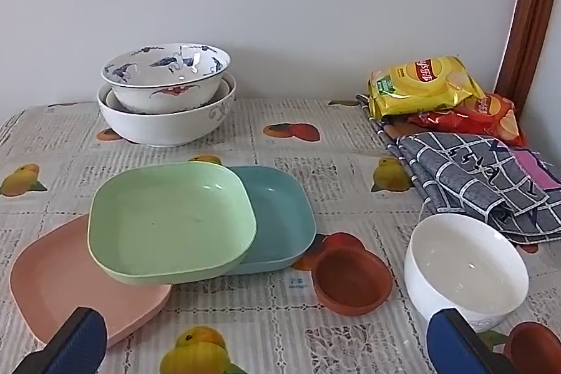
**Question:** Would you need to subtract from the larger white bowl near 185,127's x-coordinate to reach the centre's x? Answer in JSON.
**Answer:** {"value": "no"}

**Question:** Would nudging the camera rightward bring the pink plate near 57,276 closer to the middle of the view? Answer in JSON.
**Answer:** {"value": "no"}

